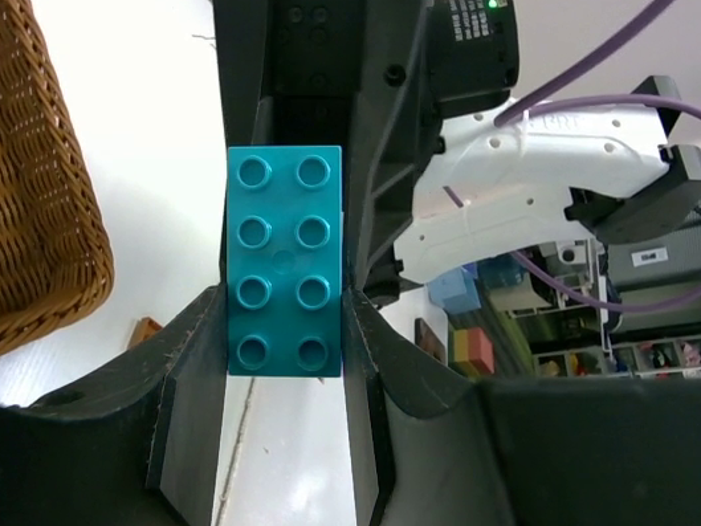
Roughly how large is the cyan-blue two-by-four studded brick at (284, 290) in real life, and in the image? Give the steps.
True size ≈ 6.2 cm
Edges: (284, 147), (284, 375)
Size in the image = 375 − 147 = 228 px
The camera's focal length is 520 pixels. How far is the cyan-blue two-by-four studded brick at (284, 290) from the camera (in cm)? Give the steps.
Depth = focal length × true size / size in the image = 520 × 6.2 / 228 = 14.1 cm
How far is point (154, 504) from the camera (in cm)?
7.2
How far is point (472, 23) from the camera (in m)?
0.261
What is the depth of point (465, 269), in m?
1.164
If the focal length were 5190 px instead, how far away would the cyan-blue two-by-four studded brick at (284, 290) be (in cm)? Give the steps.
Depth = focal length × true size / size in the image = 5190 × 6.2 / 228 = 141.1 cm
